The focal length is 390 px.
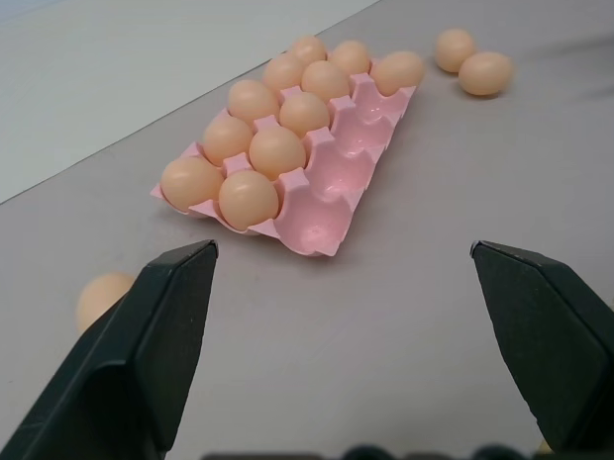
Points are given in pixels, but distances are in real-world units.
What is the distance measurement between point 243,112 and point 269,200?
0.310 feet

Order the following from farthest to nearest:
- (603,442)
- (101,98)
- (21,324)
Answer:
(101,98) > (21,324) > (603,442)

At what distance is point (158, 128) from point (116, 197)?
3.43 inches

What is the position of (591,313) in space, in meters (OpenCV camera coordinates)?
(0.049, 0.014, 0.066)

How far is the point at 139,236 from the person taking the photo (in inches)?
10.57

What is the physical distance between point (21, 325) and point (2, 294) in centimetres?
3.2

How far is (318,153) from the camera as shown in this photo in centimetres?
27.2

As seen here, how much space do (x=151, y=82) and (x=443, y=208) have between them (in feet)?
1.038

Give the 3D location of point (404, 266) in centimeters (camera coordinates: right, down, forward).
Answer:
(6.1, 2.3, 24.4)

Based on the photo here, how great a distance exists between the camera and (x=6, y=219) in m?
0.285

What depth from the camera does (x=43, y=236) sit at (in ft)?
0.892

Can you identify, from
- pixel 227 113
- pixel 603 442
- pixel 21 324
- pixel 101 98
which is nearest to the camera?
pixel 603 442

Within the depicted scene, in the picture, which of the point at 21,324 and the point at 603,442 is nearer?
the point at 603,442

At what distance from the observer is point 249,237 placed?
267 millimetres

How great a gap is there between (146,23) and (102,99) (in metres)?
0.176

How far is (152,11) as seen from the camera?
519 mm

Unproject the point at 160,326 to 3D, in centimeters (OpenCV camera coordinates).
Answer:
(-2.5, 1.7, 6.6)

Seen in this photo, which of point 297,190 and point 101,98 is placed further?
point 101,98

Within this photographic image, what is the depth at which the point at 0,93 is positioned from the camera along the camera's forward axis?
39.9cm

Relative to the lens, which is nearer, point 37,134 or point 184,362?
point 184,362

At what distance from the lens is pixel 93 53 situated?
1.465ft

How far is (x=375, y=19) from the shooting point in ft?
1.570

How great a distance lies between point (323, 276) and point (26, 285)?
190 millimetres
